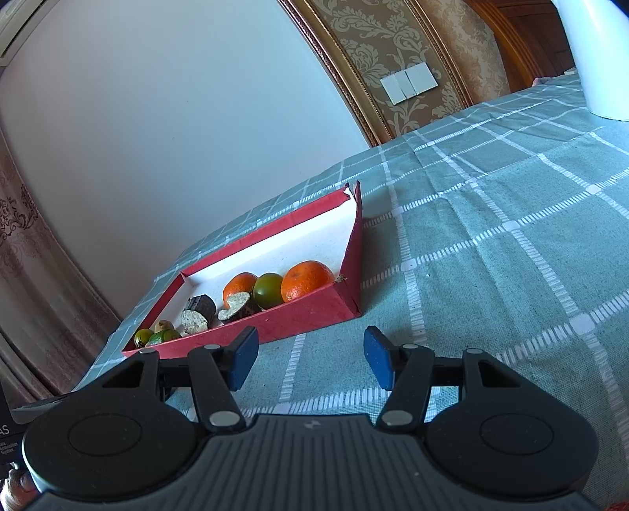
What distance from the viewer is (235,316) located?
0.236 metres

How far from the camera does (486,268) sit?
0.171 m

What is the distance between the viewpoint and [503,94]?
0.798m

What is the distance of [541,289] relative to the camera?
130 millimetres

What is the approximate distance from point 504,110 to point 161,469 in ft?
2.019

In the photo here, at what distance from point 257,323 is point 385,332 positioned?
3.81 inches

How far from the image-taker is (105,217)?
3.084 feet

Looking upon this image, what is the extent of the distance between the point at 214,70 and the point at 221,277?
0.744m

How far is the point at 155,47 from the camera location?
0.704m

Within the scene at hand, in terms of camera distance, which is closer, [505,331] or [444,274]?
[505,331]

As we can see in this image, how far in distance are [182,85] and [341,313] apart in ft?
3.133

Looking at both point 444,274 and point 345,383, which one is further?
point 444,274

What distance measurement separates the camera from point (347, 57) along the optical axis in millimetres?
710

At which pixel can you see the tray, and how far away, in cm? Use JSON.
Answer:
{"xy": [299, 314], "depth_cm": 20.9}

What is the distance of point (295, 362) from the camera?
0.662ft

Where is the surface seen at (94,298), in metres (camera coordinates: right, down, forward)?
(-0.940, 0.154, 1.017)

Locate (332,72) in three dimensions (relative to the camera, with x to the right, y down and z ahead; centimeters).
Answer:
(6.1, -54.8, 72.0)

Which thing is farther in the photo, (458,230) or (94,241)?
(94,241)
